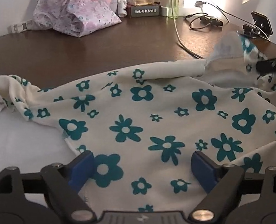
> Judging from the image, how far is pixel (226,70) from the flowered garment located at (171,117)?
approximately 10.5 centimeters
> If I'm looking through this camera, how far away is the flowered garment located at (171,117)?
approximately 20.6 centimeters
> From where this photo was taken, how far away is pixel (45,88)?
approximately 26.5 centimeters
> What distance separates pixel (216,88) from the camera?
approximately 22.5 centimeters
> I'm wondering how far pixel (231,0) is from pixel (125,70).
approximately 79.8 centimeters
